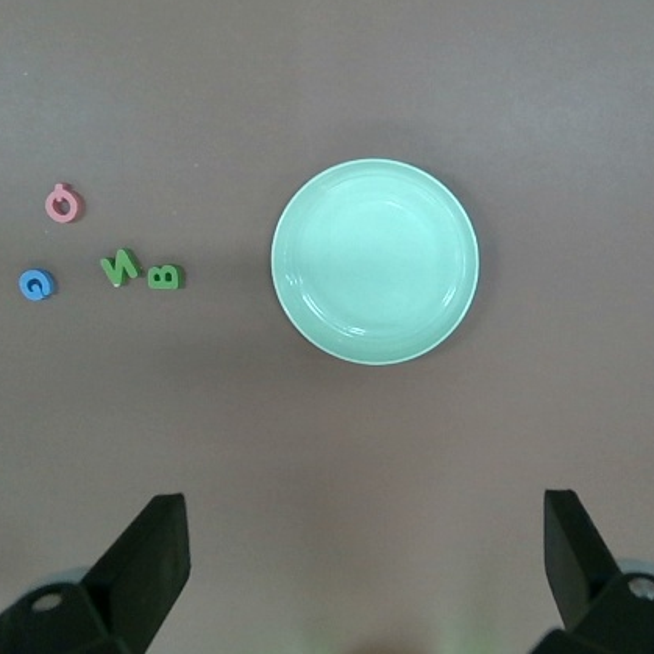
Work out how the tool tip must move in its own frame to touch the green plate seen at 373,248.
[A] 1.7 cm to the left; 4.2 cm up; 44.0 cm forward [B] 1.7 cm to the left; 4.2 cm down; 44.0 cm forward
[A] 1.7 cm to the left; 4.2 cm up; 44.0 cm forward
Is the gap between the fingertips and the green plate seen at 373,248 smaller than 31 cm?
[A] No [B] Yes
[A] No
